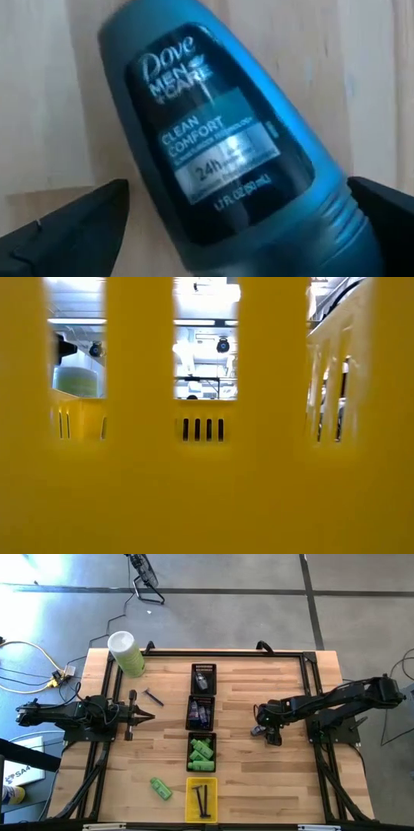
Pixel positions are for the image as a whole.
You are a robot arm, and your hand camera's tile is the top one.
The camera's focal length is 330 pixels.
how much do i slide the jaws over and up or down so they're lined up on the grey-blue deodorant roll-on located at (231, 148)
[A] left 1 cm, down 3 cm
[B] left 1 cm, up 3 cm
=> B
Depth estimate for the grey-blue deodorant roll-on located at (231, 148), please.
[A] 12 cm
[B] 7 cm
=> B
